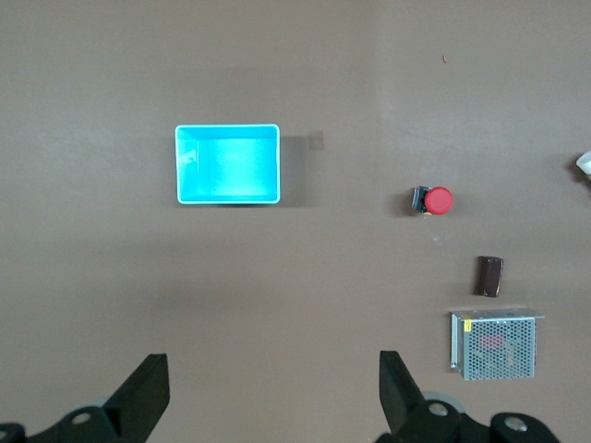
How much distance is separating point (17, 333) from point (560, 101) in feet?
3.134

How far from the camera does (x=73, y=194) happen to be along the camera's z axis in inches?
22.53

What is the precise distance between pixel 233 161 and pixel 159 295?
0.251 metres

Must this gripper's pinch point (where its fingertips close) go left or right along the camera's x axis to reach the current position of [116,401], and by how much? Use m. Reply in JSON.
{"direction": "left", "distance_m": 0.048}

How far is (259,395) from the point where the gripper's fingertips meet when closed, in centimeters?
49.6

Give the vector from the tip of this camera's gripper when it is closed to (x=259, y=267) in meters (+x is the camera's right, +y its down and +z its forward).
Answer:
(-0.053, 0.005, 0.415)

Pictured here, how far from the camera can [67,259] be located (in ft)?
1.915

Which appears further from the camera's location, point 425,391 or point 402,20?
point 425,391

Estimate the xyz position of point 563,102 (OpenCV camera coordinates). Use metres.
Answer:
(0.407, -0.188, 0.544)

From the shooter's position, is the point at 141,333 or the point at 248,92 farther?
the point at 141,333

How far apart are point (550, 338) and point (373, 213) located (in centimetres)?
36.1

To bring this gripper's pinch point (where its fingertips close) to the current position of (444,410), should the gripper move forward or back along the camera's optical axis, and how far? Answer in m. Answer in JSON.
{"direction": "back", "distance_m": 0.061}

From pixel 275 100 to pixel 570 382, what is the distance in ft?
2.192

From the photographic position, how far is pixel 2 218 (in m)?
0.579

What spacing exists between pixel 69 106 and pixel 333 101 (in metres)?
0.414

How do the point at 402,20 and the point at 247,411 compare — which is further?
the point at 247,411

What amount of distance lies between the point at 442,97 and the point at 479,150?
10.1 cm

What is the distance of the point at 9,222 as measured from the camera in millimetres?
579

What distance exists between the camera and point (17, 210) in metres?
0.577

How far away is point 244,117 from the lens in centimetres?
55.5

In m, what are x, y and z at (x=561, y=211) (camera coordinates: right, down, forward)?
(0.418, -0.022, 0.562)

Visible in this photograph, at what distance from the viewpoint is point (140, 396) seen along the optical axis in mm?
123

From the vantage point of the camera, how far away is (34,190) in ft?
1.880

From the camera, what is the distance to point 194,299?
587mm

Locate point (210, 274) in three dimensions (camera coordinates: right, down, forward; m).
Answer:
(-0.144, 0.080, 0.582)
